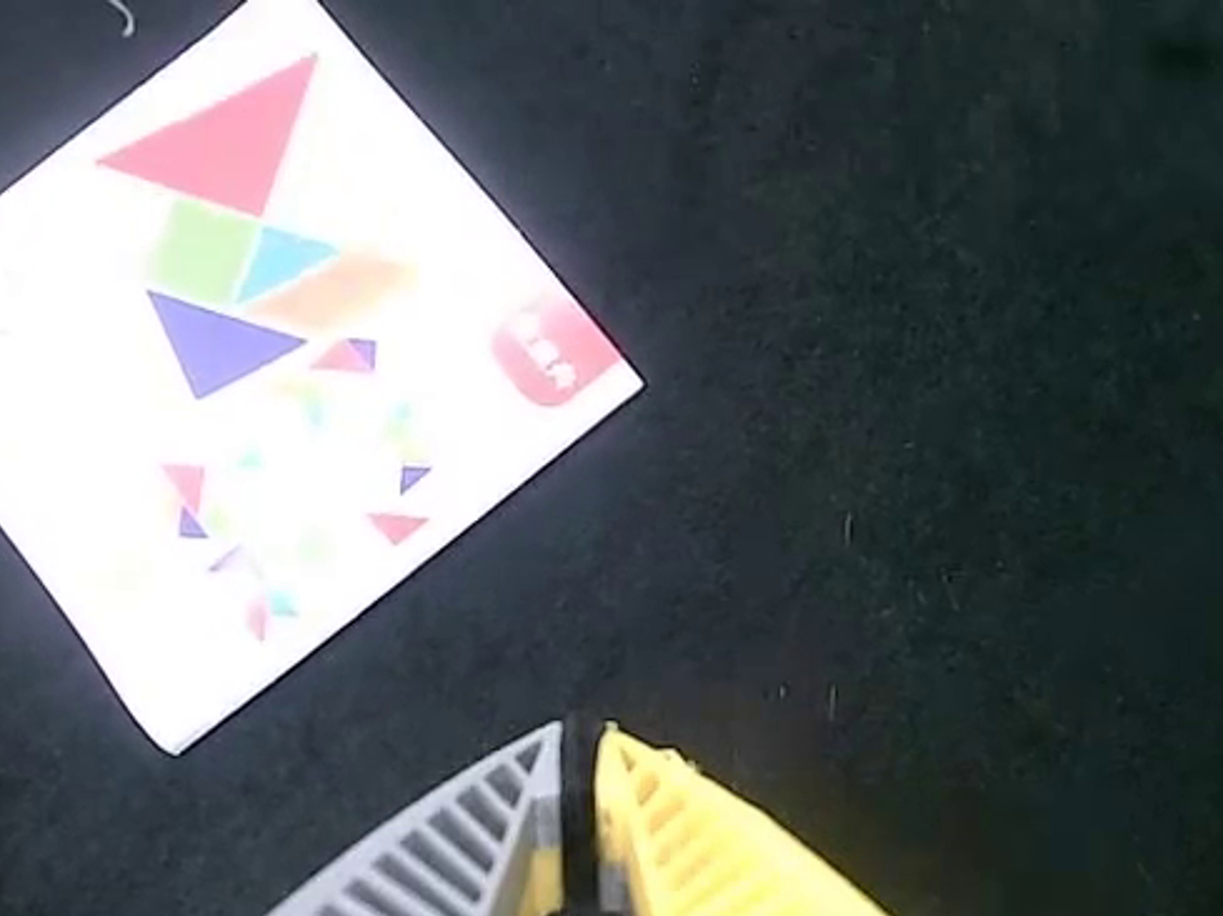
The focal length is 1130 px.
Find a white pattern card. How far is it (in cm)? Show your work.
Position in the image: (238, 351)
Opposite edges: (12, 536), (469, 179)
Apparent span = √((469 − 12)² + (536 − 179)²) = 580 px
Physical span ≈ 9.9 cm
Distance = focal length × physical span ÷ apparent span = 1130 × 9.9 ÷ 580 = 19.3 cm
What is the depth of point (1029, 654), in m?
0.19
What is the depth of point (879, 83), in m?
0.20
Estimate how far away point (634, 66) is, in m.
0.20
